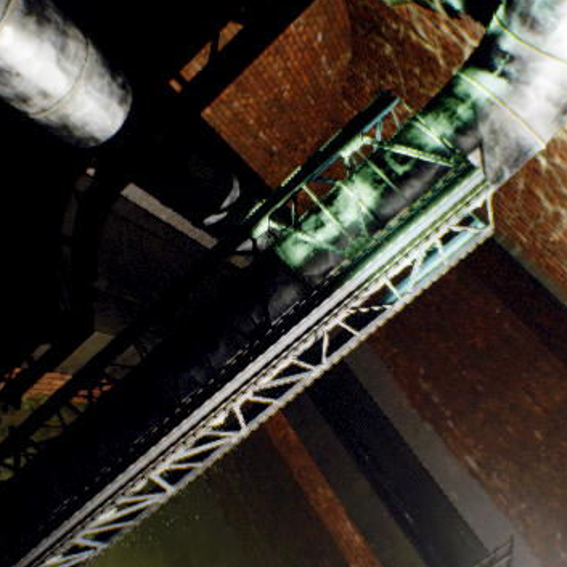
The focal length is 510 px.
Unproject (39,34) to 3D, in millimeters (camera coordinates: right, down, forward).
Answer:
(-1296, -1315, 2766)

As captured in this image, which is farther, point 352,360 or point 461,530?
point 352,360

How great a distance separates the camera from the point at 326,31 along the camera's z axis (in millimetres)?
7385

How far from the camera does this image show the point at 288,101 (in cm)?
796

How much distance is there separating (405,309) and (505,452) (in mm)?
3889

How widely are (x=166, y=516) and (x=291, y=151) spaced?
27.1 feet

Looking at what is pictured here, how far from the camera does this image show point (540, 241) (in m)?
6.80

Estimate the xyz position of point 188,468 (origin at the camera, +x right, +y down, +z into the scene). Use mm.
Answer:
(-654, 1283, 3500)

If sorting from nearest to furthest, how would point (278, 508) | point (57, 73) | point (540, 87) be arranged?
point (540, 87) < point (57, 73) < point (278, 508)

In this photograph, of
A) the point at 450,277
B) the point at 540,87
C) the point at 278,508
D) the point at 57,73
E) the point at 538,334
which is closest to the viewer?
the point at 540,87

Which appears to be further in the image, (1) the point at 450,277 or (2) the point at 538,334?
(1) the point at 450,277

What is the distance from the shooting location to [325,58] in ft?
25.4

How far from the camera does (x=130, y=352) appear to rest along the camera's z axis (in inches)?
245

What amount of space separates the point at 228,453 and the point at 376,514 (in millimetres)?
3416

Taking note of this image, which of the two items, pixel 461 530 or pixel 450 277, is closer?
pixel 461 530

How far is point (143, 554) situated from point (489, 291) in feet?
31.5

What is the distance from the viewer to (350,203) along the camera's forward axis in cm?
278

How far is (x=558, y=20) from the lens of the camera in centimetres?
232

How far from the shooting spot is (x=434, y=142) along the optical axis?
2686mm

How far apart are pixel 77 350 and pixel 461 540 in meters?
9.16

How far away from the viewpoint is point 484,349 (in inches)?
464

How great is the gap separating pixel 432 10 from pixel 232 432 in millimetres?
4226

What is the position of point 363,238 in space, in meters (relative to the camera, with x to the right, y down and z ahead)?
(0.40, -0.22, 2.60)
